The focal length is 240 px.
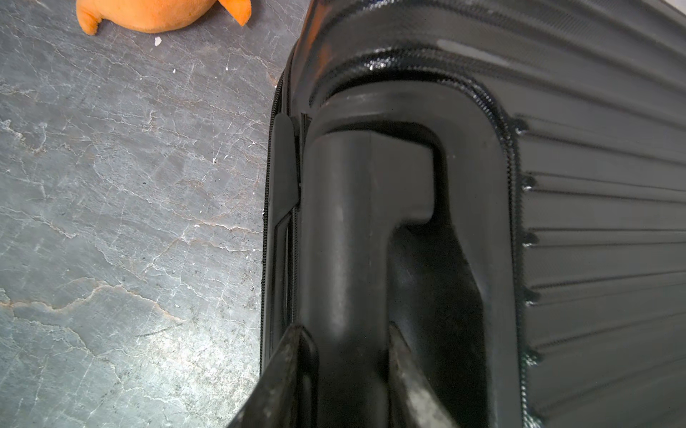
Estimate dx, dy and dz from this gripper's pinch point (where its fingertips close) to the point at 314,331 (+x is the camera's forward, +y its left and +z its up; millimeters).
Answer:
(-24, 8, 16)

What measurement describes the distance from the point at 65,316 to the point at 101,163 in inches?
5.35

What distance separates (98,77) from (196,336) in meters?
0.27

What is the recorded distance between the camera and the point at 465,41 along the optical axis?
3.17 inches

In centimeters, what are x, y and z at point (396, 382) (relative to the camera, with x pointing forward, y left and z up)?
(6.5, -1.5, -4.4)

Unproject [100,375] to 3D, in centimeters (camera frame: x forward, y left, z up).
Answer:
(22.2, 22.4, -14.7)

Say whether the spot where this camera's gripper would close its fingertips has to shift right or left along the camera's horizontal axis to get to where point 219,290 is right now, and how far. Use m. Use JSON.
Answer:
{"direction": "left", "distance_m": 0.131}

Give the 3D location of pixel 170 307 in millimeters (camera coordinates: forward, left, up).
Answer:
(242, 173, -95)

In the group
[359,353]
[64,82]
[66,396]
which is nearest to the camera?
[359,353]

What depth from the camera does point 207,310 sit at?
9.88 inches

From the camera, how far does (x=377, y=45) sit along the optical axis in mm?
73

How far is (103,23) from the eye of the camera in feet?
0.81

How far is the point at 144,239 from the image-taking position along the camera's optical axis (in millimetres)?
241

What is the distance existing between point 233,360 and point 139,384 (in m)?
0.08

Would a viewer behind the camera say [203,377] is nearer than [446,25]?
No

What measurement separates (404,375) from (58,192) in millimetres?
331

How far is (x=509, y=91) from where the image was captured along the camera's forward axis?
89 mm

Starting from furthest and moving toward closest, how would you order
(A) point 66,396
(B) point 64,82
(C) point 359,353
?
(B) point 64,82
(A) point 66,396
(C) point 359,353

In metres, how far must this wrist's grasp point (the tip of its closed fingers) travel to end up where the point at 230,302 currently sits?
0.21

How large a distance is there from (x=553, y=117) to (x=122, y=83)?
358mm

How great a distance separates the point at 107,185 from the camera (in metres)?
0.24

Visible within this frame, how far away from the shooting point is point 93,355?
0.727 ft

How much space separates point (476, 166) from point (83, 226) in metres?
0.33

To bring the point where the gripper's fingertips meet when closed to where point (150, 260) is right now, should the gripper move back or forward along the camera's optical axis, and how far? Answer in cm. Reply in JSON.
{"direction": "forward", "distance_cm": 14.6}

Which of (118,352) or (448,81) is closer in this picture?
(448,81)

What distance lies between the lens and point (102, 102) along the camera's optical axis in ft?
0.79

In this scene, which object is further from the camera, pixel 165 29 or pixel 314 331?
pixel 165 29
